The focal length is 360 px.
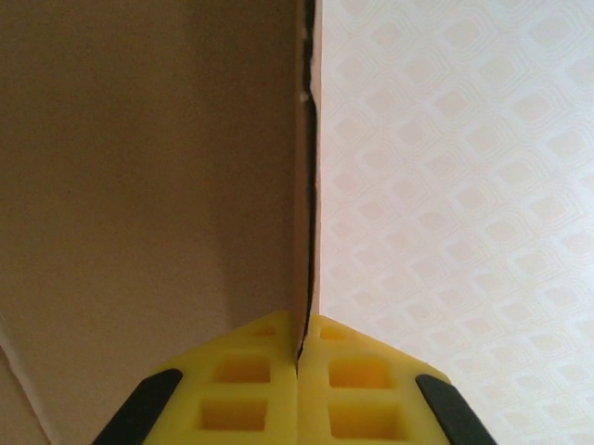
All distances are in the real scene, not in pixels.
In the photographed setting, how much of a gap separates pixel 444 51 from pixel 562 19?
0.094 m

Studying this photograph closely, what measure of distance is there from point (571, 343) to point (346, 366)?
17.86 inches

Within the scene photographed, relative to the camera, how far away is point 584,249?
36.1cm

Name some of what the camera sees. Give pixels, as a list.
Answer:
- paper box [140, 185]

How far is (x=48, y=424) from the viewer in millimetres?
151

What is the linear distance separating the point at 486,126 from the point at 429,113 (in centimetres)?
5.7

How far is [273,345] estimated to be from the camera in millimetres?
74

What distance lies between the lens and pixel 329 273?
0.494 metres

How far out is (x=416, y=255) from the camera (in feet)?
1.427

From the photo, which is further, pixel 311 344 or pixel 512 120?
pixel 512 120

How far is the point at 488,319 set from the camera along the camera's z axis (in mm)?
427

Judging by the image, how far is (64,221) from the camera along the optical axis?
0.111 meters

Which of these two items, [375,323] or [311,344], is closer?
[311,344]

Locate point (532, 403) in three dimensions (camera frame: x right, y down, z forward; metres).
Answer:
(0.291, 0.225, 0.442)

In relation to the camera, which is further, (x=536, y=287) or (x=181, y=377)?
(x=536, y=287)

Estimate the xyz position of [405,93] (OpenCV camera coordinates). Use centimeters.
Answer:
(11.4, -13.3, 37.7)

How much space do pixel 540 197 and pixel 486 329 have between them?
0.560 feet

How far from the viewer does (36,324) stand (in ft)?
0.428
